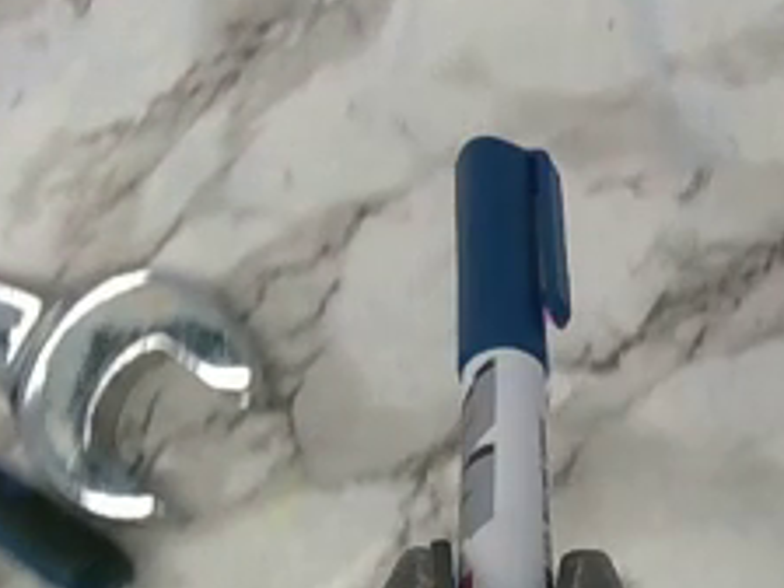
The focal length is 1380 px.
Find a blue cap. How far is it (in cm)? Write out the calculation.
Location: (505, 313)
Endpoints: (460, 257), (565, 257)
Size in pixels = 565 - 460 = 105 px
Physical size: about 1.3 cm
Distance from the camera = focal length * physical size / size in pixels = 1380 * 1.3 / 105 = 17.1 cm
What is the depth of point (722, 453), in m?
0.243
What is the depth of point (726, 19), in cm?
25.3
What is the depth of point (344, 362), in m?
0.260
